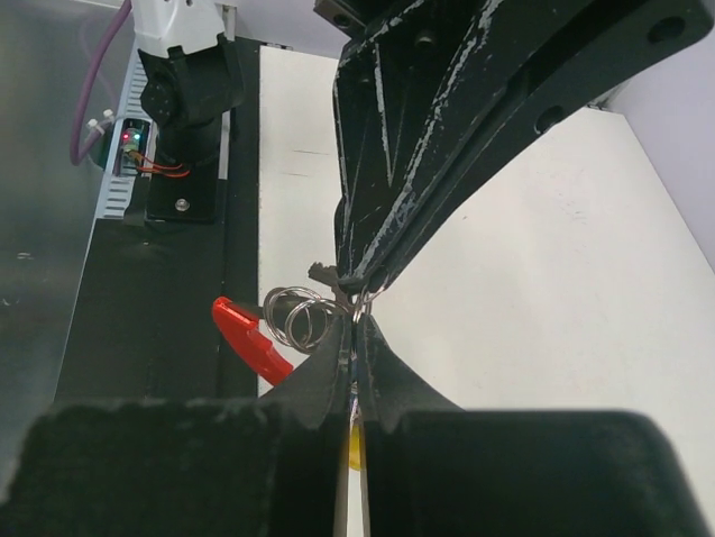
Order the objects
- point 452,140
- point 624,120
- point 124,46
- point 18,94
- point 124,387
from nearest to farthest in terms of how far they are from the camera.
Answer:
point 452,140 < point 124,387 < point 18,94 < point 124,46 < point 624,120

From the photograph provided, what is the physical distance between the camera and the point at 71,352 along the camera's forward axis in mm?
370

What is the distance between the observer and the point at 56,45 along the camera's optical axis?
0.546 metres

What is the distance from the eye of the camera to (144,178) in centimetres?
48.1

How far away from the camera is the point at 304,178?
21.70 inches

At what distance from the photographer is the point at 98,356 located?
14.75 inches

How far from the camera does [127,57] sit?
1.874ft

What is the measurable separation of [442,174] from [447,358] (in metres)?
0.366

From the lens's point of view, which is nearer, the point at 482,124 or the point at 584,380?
the point at 482,124

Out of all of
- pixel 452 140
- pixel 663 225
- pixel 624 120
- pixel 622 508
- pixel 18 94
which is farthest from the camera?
pixel 624 120

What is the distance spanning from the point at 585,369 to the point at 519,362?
0.300ft

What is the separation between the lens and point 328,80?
66.2 cm

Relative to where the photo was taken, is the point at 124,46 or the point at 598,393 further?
the point at 124,46

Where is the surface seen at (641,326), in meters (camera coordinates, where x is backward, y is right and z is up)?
(-0.583, 0.383, -0.078)

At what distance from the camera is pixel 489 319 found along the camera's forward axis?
517 mm

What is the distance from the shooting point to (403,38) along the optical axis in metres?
0.142

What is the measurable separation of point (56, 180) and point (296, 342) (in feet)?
1.405

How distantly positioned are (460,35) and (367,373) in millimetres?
107

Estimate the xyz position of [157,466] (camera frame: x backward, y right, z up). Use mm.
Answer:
(-31, -14, -14)

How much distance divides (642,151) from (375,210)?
0.880 metres

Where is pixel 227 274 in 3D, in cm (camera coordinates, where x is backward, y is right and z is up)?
(-45.4, -13.5, -0.6)

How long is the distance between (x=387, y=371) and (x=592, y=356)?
526 millimetres

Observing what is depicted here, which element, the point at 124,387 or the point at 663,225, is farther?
the point at 663,225
